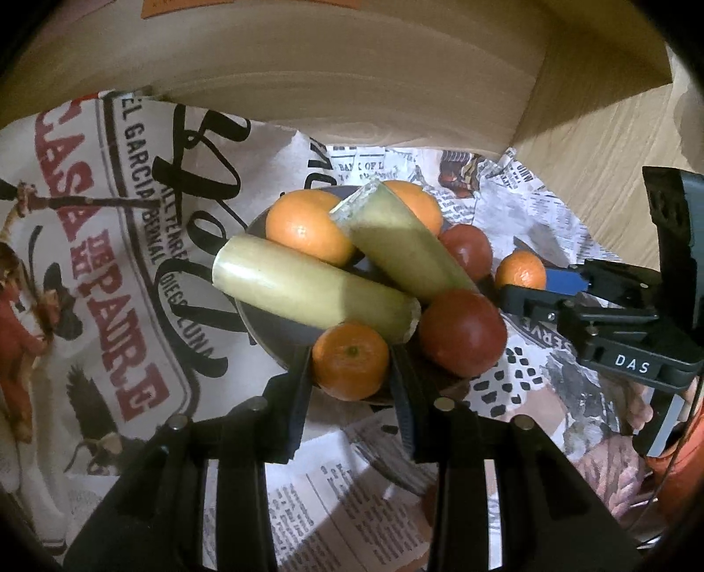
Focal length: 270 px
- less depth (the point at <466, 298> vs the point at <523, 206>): The point at <466, 298>.
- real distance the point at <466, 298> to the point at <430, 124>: 28.1 cm.
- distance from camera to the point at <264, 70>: 18.6 cm.
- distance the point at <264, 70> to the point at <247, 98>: 3.3 cm.
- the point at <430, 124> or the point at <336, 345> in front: The point at <336, 345>.
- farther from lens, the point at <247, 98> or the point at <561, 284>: The point at <247, 98>.
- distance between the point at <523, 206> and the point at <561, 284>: 28.0 cm.
